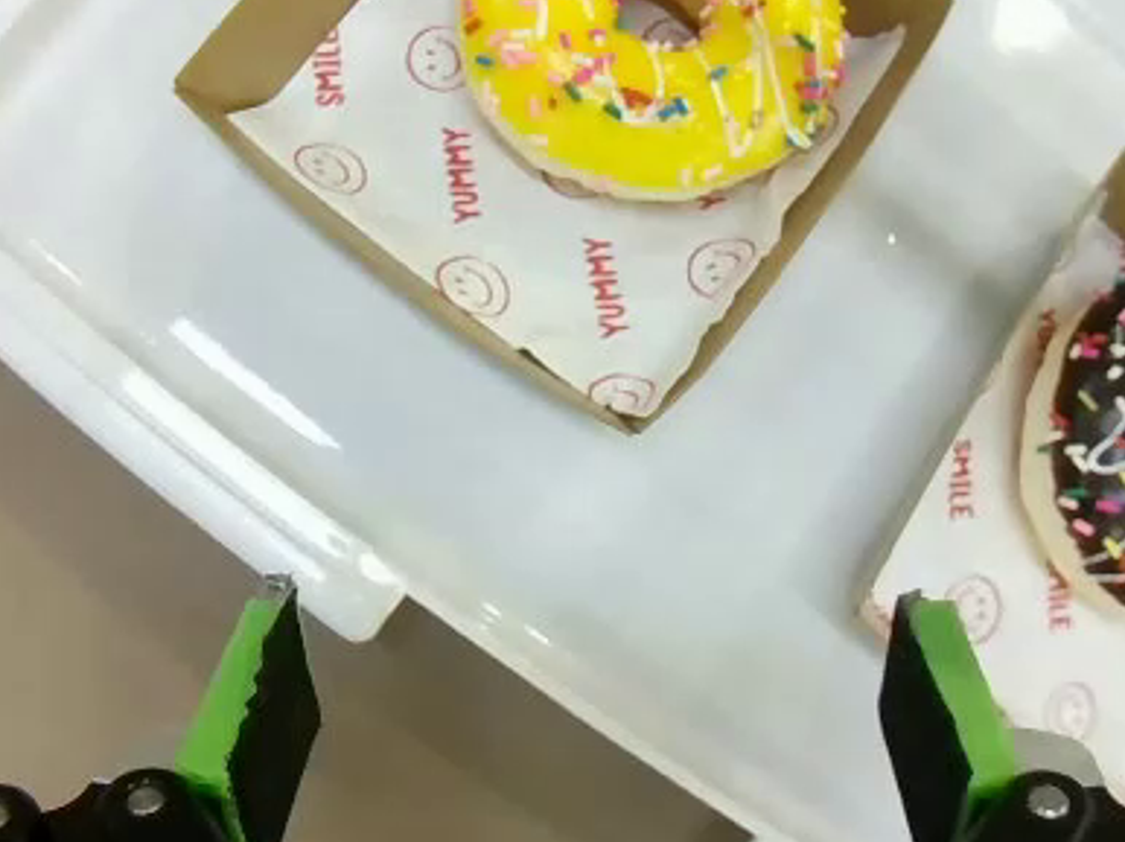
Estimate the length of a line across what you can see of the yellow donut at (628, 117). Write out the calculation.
True span ≈ 9.0 cm
Opposite edges: (461, 21), (840, 21)
Apparent span = 840 - 461 = 379 px
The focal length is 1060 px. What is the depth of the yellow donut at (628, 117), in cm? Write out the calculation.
Depth = focal length * true span / apparent span = 1060 * 9.0 / 379 = 25.2 cm
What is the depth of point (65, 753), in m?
0.226
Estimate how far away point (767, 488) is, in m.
0.252
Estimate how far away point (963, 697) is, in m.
0.109
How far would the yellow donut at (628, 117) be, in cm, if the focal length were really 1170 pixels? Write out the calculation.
Depth = focal length * true span / apparent span = 1170 * 9.0 / 379 = 27.8 cm
